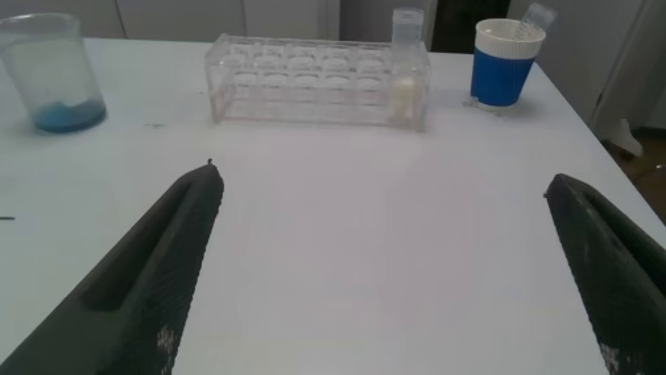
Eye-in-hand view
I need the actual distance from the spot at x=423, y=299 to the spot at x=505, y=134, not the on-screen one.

My estimate is 25.7cm.

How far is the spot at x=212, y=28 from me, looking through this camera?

It's 140.8cm away.

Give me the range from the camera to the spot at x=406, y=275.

It's roughly 31.7cm from the lens.

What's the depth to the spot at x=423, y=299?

The depth is 30.1cm.

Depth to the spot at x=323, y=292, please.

30.6cm from the camera.

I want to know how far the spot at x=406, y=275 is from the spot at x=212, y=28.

Roughly 131.1cm in a straight line.

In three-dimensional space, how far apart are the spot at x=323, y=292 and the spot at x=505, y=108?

Close to 35.3cm.

